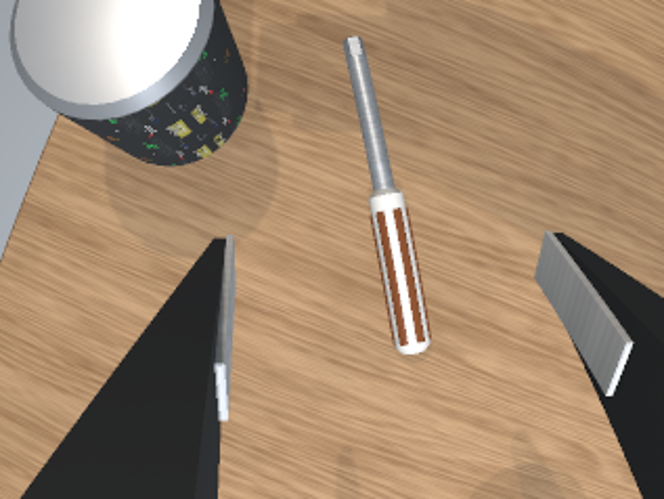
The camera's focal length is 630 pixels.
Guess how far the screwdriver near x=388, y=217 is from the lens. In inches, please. 11.1 inches
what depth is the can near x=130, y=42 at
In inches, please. 7.4 inches
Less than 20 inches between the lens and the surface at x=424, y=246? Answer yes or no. yes
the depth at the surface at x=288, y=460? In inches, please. 11.6 inches
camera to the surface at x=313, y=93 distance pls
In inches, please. 11.8 inches
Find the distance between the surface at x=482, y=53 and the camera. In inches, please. 11.8 inches
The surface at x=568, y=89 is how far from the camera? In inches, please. 11.9 inches
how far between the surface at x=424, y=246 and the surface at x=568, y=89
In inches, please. 4.4 inches
